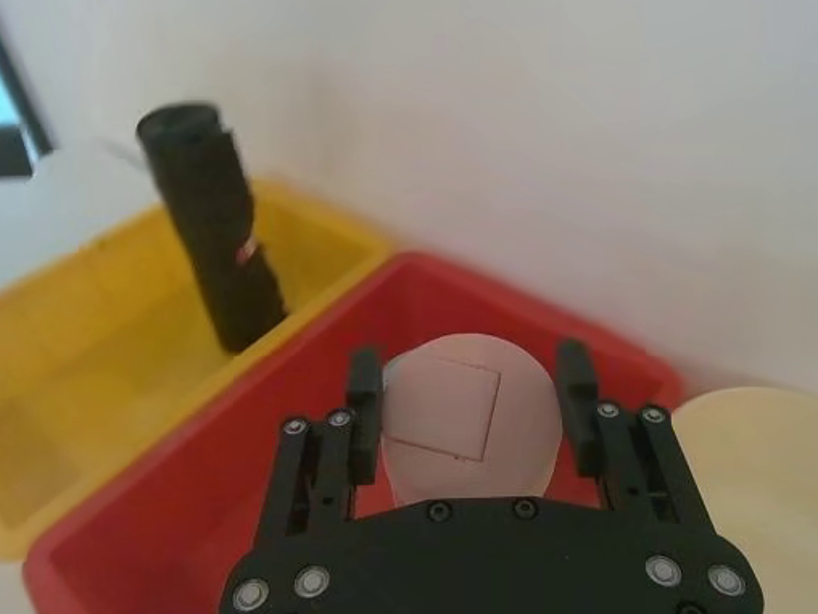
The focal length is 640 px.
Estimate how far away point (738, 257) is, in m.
0.247
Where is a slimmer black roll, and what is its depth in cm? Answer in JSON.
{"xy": [187, 145], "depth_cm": 28.1}
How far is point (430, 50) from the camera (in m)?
0.302
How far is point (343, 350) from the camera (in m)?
0.308
